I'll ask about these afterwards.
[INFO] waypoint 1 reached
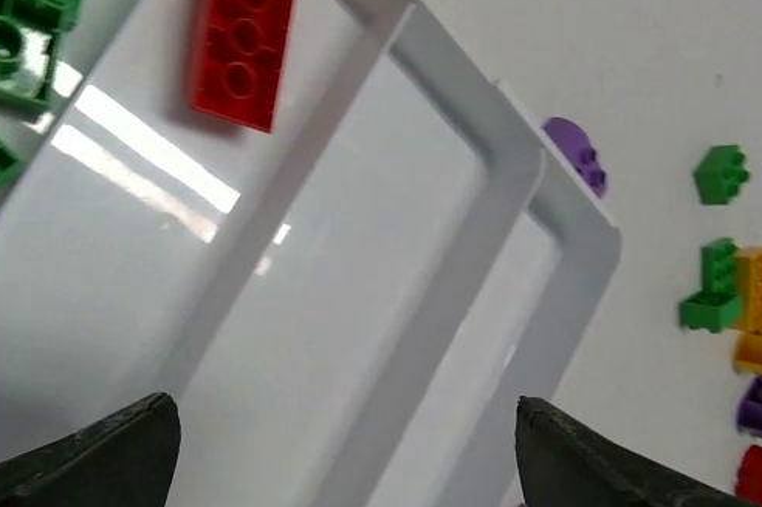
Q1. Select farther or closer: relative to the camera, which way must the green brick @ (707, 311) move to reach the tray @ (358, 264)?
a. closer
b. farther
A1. a

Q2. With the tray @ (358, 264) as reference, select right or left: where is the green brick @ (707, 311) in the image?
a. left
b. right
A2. b

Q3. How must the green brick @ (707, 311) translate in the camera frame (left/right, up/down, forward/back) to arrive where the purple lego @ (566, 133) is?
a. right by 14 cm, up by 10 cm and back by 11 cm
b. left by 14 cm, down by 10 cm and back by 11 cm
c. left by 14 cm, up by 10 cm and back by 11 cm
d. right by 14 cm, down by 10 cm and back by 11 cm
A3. c

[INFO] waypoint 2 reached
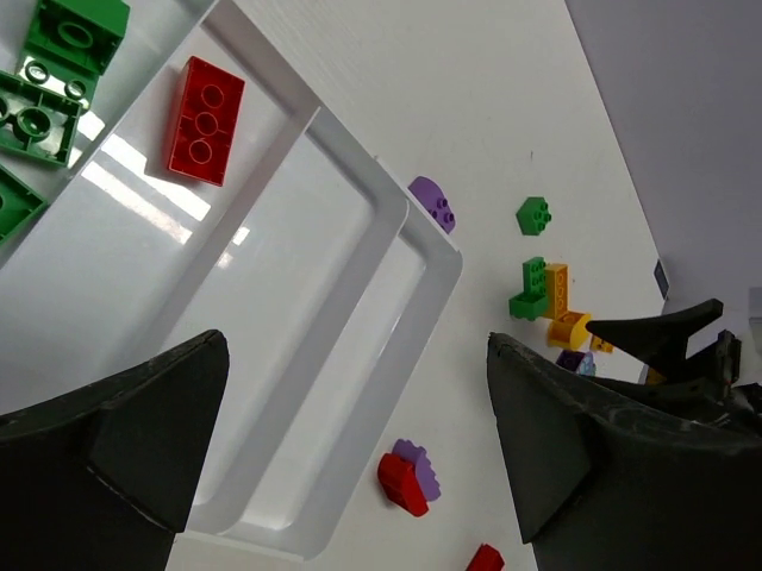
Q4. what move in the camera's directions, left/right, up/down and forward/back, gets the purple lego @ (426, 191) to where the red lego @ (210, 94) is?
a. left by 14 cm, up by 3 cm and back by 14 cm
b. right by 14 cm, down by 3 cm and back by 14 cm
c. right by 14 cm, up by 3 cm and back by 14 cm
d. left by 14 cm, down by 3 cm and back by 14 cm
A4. a

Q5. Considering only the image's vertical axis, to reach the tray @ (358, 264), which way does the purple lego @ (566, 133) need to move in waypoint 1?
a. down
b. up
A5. a

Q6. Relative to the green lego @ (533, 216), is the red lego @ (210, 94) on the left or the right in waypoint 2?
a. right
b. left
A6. b

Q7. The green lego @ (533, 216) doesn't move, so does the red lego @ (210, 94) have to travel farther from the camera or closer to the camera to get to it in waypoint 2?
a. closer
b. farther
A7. b

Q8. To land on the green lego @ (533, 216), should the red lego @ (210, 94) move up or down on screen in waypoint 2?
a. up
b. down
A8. b

